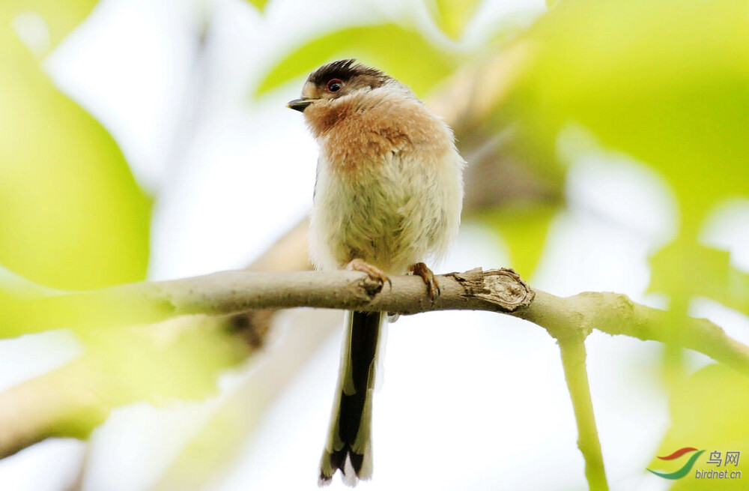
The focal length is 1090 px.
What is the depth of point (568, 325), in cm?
27.1
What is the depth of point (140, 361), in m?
0.181
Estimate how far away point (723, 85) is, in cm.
17.4
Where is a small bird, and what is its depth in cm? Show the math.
Location: (374, 218)
Opposite edges: (353, 485), (383, 74)
Size in pixels = √((383 − 353)² + (485 − 74)²) = 412 px
Actual size ≈ 13.2 cm
Depth = focal length × actual size / size in pixels = 1090 × 13.2 / 412 = 34.9 cm
